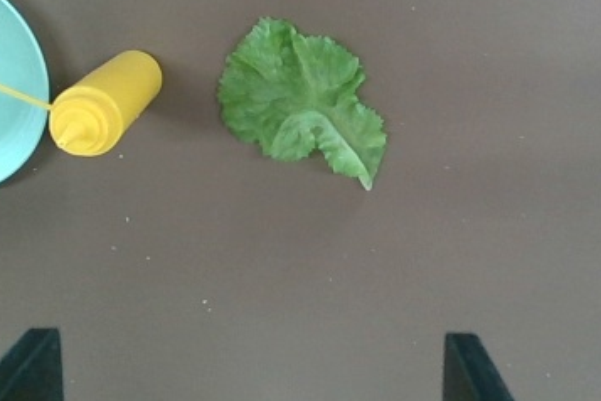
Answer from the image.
The leaf is approximately 149 millimetres in width.
In this image, the depth of the leaf is roughly 555 millimetres.
